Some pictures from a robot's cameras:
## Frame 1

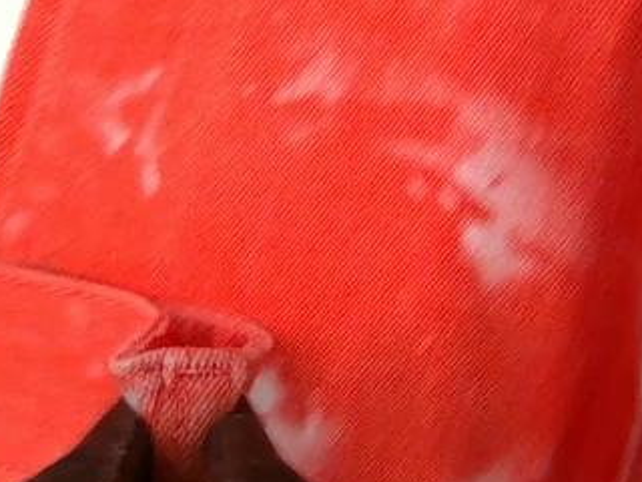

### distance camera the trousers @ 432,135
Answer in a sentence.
It's about 15.9 cm away.

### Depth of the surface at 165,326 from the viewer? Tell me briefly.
Maybe 15.3 cm.

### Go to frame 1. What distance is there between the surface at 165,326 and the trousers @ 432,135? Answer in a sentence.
That's roughly 6.4 cm.

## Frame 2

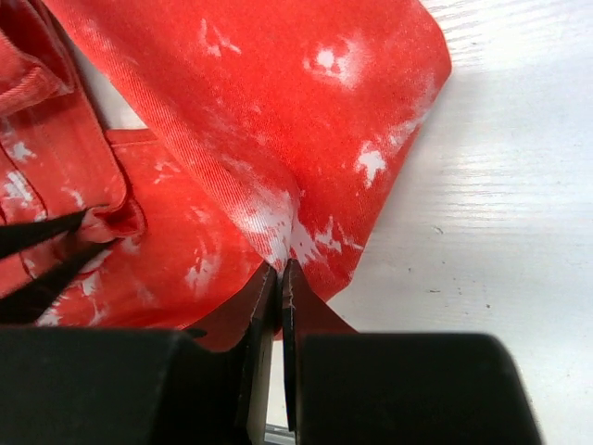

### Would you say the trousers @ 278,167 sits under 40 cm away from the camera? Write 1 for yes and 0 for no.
1

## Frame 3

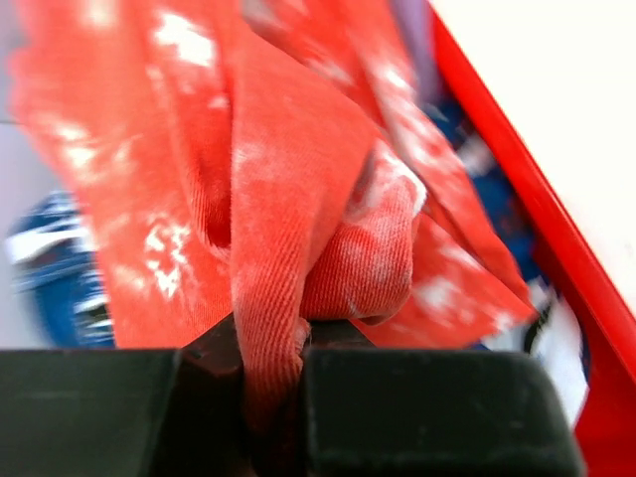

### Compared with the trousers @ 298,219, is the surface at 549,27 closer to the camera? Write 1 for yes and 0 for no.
0

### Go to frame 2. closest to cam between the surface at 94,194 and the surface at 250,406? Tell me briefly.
the surface at 250,406

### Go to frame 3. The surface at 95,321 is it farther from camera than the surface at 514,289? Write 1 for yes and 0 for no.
1

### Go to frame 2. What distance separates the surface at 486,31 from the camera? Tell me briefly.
Looks like 15.1 cm.

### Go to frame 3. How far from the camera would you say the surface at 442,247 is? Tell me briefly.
16.9 cm or so.

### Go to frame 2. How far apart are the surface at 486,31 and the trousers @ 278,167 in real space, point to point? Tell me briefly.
10.7 cm or so.

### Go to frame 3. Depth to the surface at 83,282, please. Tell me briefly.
Depth: 25.7 cm.

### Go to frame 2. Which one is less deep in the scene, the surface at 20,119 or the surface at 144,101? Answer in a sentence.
The closer one is the surface at 144,101.

